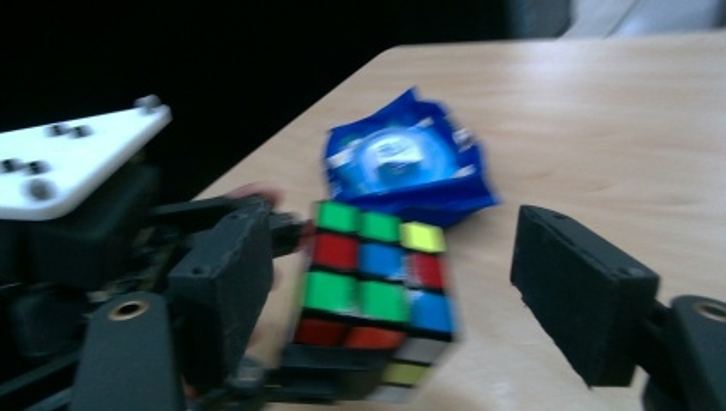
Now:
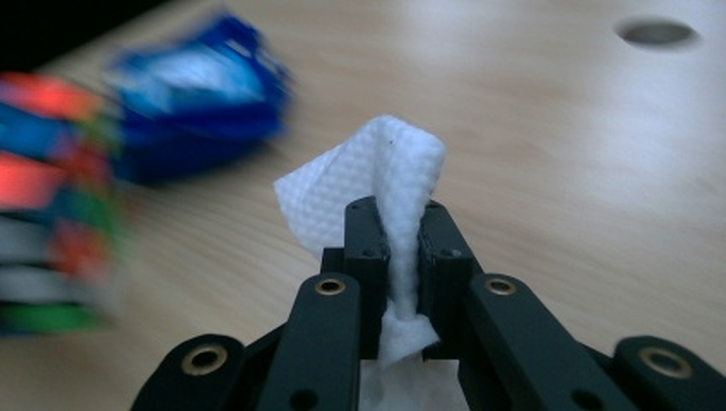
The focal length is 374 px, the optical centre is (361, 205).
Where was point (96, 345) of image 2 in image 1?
hidden
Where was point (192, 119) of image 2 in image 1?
[422, 195]
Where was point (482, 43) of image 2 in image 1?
[670, 100]
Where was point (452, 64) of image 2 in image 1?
[641, 124]
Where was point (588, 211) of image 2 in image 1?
out of view
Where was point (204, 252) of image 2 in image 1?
hidden
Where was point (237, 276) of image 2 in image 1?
[478, 332]
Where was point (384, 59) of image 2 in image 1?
[562, 122]
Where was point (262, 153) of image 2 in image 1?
[467, 218]
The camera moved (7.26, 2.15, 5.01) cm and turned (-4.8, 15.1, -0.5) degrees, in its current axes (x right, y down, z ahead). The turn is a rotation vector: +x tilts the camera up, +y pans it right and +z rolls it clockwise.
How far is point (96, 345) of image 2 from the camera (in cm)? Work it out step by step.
In image 1: hidden, so can't triangulate
Depth by eye ~ 17.7 cm
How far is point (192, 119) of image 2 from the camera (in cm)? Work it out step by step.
In image 1: (422, 195)
Lens distortion: small
With the camera's turn undone = (422, 195) rotated by (4.8, -15.1, 0.5) degrees = (323, 164)
Disparity in x = 323 - 192 = 131 px
Pixels from centre = 323 - 361 = -38 px
Depth = (focal length * move right - pixels from centre * move ahead) / disparity = (374 * 7.26 - (-38) * 5.01) / 131 = (2715.24 - (-190.38)) / 131 = 2905.62 / 131 = 22.2 cm
